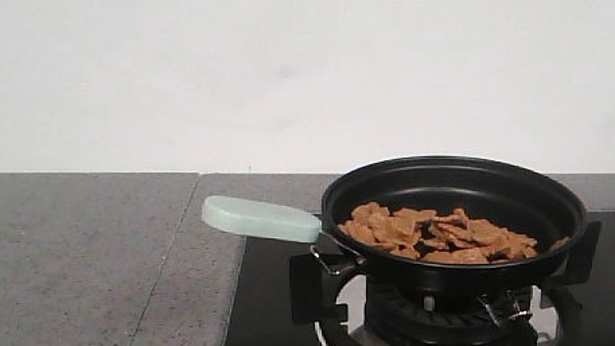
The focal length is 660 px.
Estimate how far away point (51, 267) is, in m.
0.511
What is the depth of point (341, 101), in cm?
64.5
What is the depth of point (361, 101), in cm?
64.6
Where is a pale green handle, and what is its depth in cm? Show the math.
Position in the image: (241, 217)
Edge pixels: (202, 210), (319, 229)
Apparent size = sqrt((319 - 202)^2 + (229 - 210)^2) = 119 px
Physical size ≈ 6.1 cm
Distance = focal length * physical size / apparent size = 660 * 6.1 / 119 = 33.8 cm
